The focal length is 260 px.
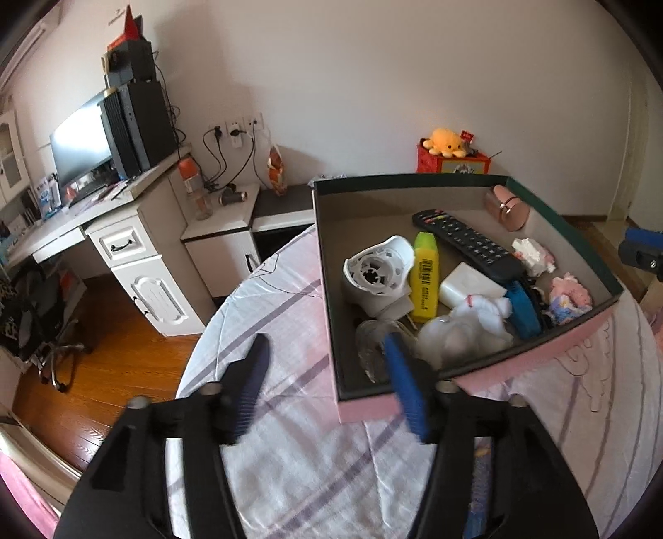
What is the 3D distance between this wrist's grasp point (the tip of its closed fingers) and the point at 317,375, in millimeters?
52

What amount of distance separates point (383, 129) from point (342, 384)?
121.3cm

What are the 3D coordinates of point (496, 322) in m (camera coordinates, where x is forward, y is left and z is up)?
(0.128, -0.104, -0.030)

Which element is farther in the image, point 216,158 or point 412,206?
point 216,158

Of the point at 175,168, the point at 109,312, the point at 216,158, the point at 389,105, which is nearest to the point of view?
the point at 175,168

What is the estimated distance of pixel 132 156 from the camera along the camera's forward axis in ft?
2.209

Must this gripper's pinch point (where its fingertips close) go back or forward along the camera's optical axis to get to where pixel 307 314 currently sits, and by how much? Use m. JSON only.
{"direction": "forward", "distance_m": 0.078}

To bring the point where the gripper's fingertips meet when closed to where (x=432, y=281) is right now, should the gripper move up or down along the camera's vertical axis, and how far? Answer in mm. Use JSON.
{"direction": "up", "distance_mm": 27}

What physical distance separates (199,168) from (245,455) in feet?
4.146

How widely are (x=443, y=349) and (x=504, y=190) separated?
10.53 inches

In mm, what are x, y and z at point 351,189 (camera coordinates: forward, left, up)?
(281, -30, 95)

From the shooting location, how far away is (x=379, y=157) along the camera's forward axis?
3.751 feet

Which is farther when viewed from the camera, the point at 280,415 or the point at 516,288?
the point at 516,288

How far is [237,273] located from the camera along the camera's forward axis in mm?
1040

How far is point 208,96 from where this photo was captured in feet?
2.788

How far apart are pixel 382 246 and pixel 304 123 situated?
41.41 inches

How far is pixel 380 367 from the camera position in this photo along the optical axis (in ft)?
0.475

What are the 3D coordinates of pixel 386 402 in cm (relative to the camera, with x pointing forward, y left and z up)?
(11.8, -3.2, -6.8)

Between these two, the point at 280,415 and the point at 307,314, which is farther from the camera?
the point at 307,314

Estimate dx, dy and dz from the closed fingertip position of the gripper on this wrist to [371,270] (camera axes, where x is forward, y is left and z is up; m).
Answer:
(0.050, -0.034, 0.036)

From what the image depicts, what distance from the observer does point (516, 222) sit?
257mm

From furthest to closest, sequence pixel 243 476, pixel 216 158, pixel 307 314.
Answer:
pixel 216 158, pixel 307 314, pixel 243 476

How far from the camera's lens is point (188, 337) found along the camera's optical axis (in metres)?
1.058

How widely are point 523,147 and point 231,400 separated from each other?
1.819m

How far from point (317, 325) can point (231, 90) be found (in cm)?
113.5

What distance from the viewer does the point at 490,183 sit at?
282 millimetres

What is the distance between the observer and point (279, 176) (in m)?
1.054
